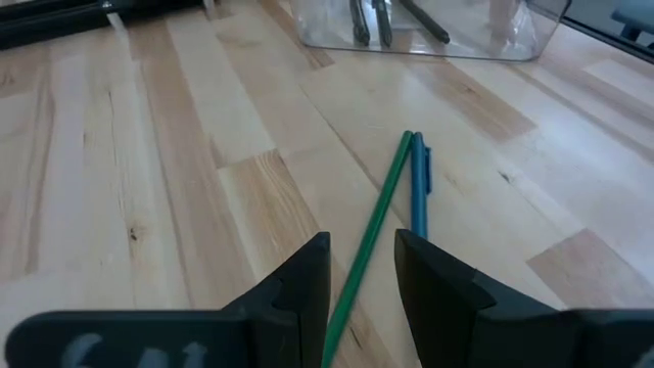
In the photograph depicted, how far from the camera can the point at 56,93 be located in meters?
0.302

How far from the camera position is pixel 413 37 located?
32.4 cm

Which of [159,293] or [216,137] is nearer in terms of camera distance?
[159,293]

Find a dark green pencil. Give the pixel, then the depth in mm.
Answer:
[377,219], 195 mm

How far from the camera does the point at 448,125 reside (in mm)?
247

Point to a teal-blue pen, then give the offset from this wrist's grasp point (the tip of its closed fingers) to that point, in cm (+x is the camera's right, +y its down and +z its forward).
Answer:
(419, 184), offset (4.5, -2.1, 9.6)

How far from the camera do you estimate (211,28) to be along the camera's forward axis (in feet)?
1.223

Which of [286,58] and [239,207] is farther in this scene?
[286,58]

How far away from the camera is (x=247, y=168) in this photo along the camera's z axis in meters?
0.229

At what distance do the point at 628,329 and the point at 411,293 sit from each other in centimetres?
5.6

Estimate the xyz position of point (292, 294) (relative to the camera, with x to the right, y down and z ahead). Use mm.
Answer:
(-7, 21, 64)

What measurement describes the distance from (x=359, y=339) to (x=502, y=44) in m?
0.299

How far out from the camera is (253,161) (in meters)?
0.234

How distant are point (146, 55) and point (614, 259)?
0.416 m

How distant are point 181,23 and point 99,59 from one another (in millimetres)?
99

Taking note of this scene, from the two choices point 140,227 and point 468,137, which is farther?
point 468,137

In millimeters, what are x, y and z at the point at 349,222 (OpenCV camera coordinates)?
(12, 21, 196)

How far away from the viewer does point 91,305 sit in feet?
0.563

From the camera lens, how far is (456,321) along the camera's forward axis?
6.4cm
